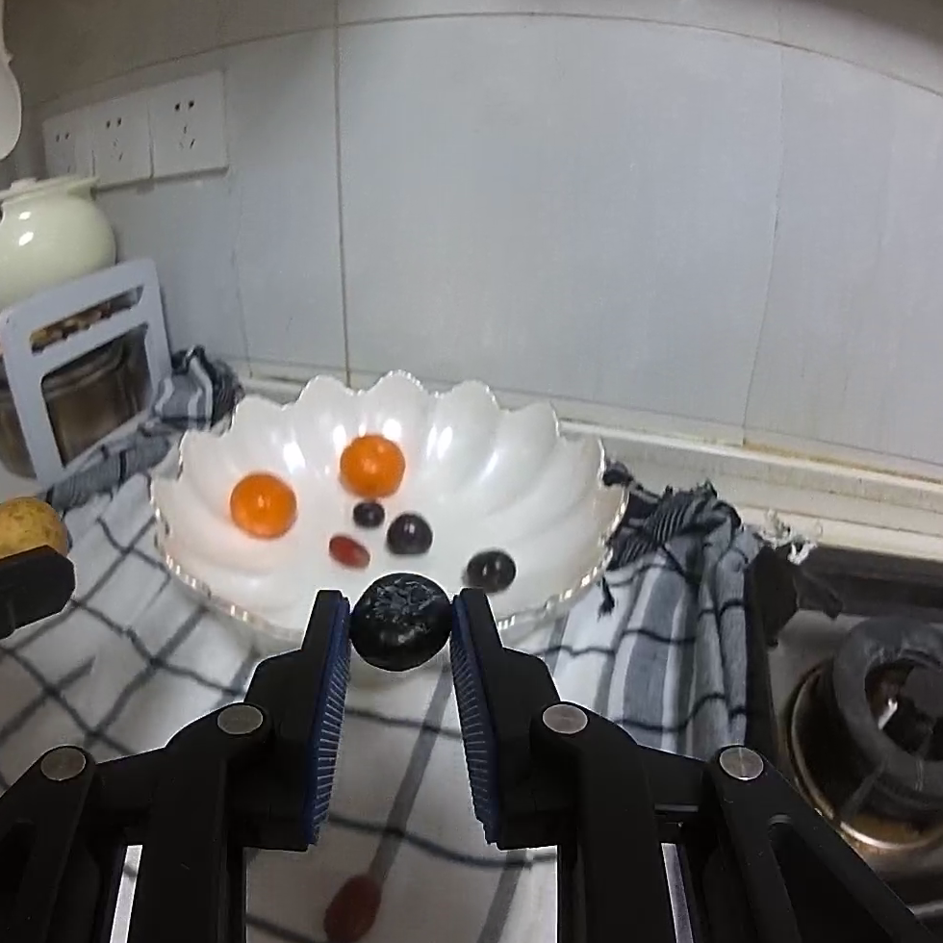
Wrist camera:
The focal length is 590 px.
**Question:** distance camera the dark wrinkled fruit at x=398, y=620
Use inches.
**Answer:** 4.6 in.

**Question:** What width must the gripper clear to close on the dark wrinkled fruit at x=398, y=620? Use inches.
**Answer:** 0.9 in.

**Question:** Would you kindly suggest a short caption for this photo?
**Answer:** Gripper holding a dark fruit near a scalloped bowl

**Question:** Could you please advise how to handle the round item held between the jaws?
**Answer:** Grip gently to avoid squashing it

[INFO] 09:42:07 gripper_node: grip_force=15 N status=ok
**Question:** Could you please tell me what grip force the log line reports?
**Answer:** The log line reports a grip force of 15 N.

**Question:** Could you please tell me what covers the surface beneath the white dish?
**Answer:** A white and dark checked cloth

